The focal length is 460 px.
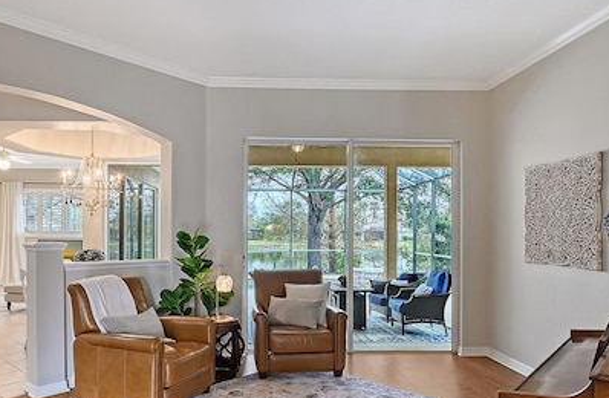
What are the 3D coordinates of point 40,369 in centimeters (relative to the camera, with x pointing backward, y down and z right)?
(-353, 141, -218)

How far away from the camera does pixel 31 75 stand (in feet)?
11.6

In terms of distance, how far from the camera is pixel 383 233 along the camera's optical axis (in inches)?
222

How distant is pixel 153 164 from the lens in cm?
706

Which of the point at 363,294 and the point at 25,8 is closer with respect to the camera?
the point at 25,8

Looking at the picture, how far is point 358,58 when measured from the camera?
4651mm

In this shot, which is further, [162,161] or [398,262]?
[398,262]

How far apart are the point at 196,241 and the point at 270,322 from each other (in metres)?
1.08

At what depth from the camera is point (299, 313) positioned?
4.31 m

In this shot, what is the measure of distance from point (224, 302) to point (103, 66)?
8.30 ft

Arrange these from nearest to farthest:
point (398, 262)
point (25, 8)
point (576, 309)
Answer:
1. point (25, 8)
2. point (576, 309)
3. point (398, 262)

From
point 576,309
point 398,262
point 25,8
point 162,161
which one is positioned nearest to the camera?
point 25,8

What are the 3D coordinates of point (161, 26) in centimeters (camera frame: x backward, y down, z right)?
(-377, -140, -118)

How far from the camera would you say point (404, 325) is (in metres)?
6.03

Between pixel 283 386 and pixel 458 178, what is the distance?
10.1 ft

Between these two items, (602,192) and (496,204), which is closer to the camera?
(602,192)

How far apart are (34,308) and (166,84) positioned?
2481 millimetres

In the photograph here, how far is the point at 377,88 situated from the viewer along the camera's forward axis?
5.38 m

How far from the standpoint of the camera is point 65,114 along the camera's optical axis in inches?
185

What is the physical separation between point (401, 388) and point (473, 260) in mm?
1919

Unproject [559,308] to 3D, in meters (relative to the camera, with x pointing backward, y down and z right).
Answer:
(-4.30, 0.97, 2.21)

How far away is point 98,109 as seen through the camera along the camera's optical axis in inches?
159

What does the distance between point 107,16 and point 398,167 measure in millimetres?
3557
